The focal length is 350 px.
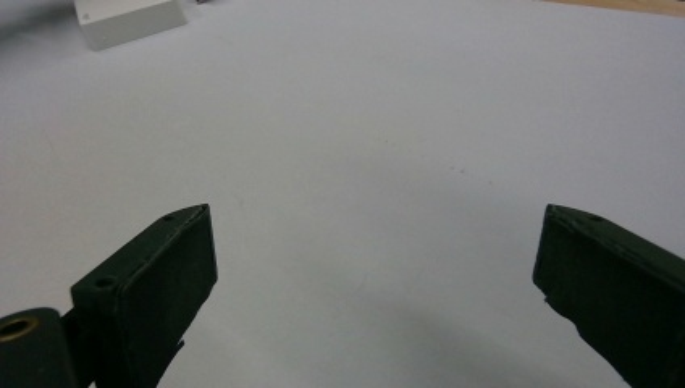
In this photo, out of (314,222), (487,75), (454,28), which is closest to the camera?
(314,222)

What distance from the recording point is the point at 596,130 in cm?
19.9

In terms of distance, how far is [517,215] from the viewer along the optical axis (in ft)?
0.540

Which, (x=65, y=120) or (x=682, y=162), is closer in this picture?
(x=682, y=162)

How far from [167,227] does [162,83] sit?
0.237m

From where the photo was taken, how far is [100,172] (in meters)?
0.208

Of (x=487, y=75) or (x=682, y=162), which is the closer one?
(x=682, y=162)

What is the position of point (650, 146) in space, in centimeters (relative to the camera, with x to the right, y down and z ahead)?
(16.6, -2.5, 18.7)

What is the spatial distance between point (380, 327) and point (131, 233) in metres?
0.130

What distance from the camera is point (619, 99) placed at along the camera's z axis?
8.47 inches

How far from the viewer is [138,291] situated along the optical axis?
0.062m

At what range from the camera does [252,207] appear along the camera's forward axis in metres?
0.181

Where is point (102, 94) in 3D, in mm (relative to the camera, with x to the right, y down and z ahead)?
(-183, -76, 267)

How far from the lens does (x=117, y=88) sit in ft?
0.889

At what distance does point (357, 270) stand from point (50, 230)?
0.528 ft

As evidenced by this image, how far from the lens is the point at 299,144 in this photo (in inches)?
8.27

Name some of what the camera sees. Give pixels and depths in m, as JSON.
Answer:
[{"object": "strip", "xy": [128, 20], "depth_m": 0.313}]

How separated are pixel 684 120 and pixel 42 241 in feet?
1.155
